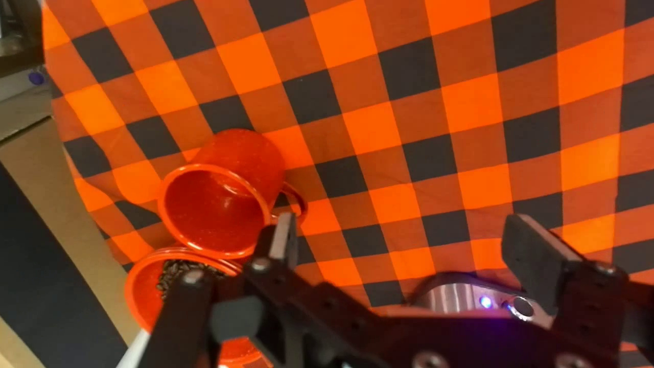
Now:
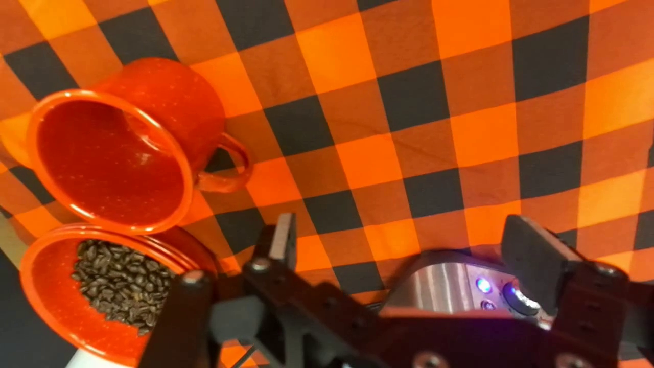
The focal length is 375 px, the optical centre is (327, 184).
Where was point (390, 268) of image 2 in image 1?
[410, 285]
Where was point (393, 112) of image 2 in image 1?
[414, 168]
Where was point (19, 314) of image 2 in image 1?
[85, 316]
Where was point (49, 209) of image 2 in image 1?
[143, 237]
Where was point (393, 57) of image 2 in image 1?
[414, 130]
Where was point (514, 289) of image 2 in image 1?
[509, 306]
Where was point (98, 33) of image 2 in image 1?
[198, 111]
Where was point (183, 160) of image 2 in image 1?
[265, 209]
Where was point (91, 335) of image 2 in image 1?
hidden
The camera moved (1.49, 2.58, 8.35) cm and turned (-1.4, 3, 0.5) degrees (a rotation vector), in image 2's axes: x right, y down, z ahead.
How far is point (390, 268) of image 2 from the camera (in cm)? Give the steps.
Match in image 1: (410, 285)
Lens distortion: small
With the camera's turn undone = (410, 285) rotated by (1.4, -3, -0.5) degrees = (390, 274)
Shift in y = 274 - 268 = 6 px, too small to triangulate
Depth by eye ≈ 33.0 cm
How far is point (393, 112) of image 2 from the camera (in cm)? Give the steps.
Match in image 1: (414, 168)
Lens distortion: small
With the camera's turn undone = (414, 168) rotated by (1.4, -3, -0.5) degrees = (393, 158)
Shift in y = 158 - 112 = 46 px
Pixels from centre = 158 - 184 = -26 px
Depth = (focal length * move down - pixels from centre * move ahead) / shift = (375 * 2.58 - (-26) * 8.35) / 46 = (967.5 - (-217.1)) / 46 = 1184.6 / 46 = 25.8 cm
